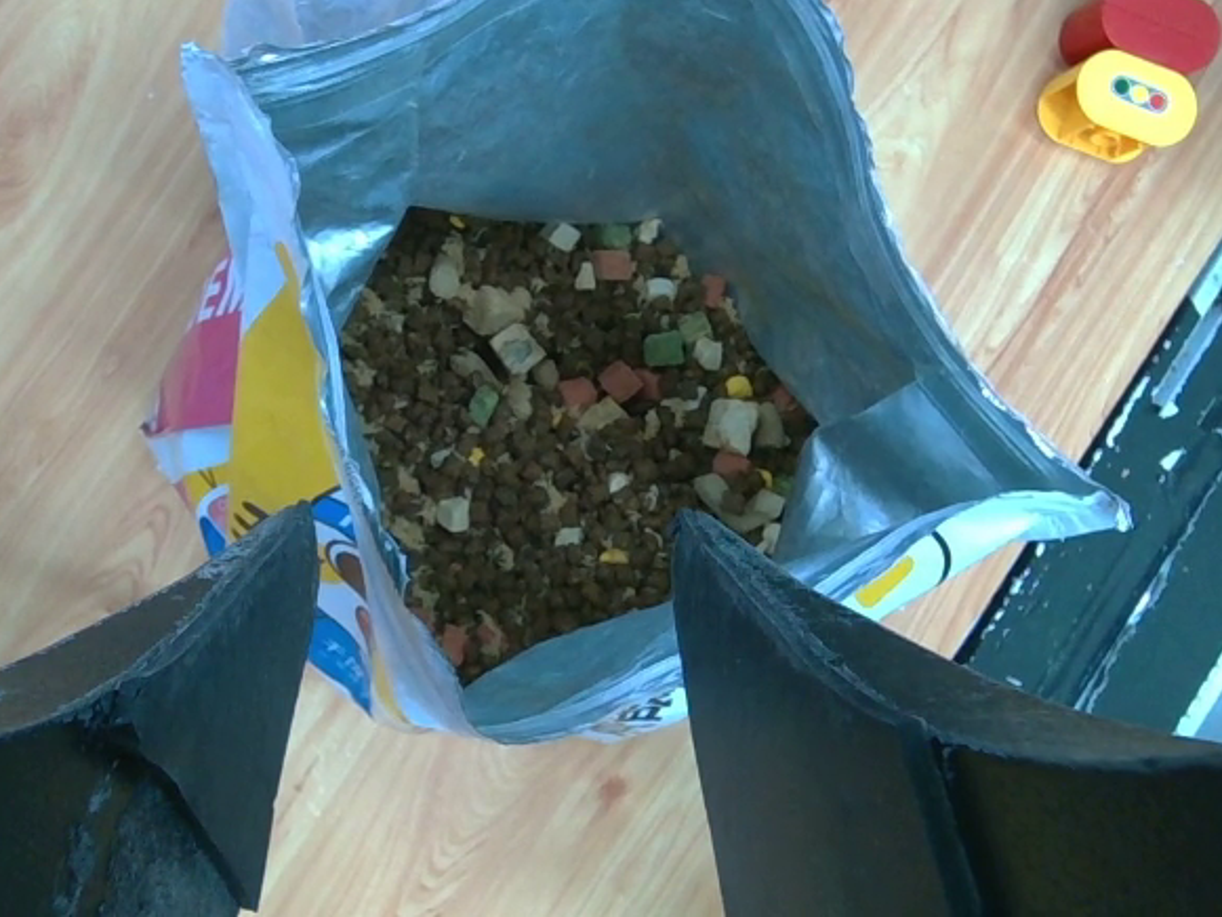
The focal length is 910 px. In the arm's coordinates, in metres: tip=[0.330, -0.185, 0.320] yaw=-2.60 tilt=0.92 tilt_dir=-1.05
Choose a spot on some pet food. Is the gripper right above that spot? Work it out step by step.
Pet food: at (541, 455)
Spot straight below the gripper: (478, 479)
Error right in the image ≈ 0.024 m
Error up in the image ≈ 0.010 m
Image right, in the arm's axes = (cos(yaw), sin(yaw)) = (cos(-2.60), sin(-2.60)) = (-0.857, -0.516)
Image up, in the arm's axes = (-sin(yaw), cos(yaw)) = (0.516, -0.857)
Move = error right × image right + error up × image up = 0.024 × (-0.857, -0.516) + 0.010 × (0.516, -0.857) = (-0.015, -0.021) m
Goal = tip + move = (0.330, -0.185) + (-0.015, -0.021) = (0.315, -0.206) m
Length of the move = √((-0.015)² + (-0.021)²) = 0.026 m
Lined up (within 0.02 m)? 0.026 ≥ 0.02, so no
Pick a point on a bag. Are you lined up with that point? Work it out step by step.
Bag: at (648, 118)
Spot straight below the gripper: (478, 479)
Error right in the image ≈ 0.051 m
Error up in the image ≈ 0.115 m
Image right, in the arm's axes = (cos(yaw), sin(yaw)) = (cos(-2.60), sin(-2.60)) = (-0.857, -0.516)
Image up, in the arm's axes = (-sin(yaw), cos(yaw)) = (0.516, -0.857)
Move = error right × image right + error up × image up = 0.051 × (-0.857, -0.516) + 0.115 × (0.516, -0.857) = (0.016, -0.125) m
Goal = tip + move = (0.330, -0.185) + (0.016, -0.125) = (0.346, -0.310) m
Length of the move = √(0.016² + (-0.125)²) = 0.126 m
Lined up (within 0.02 m)? 0.126 ≥ 0.02, so no
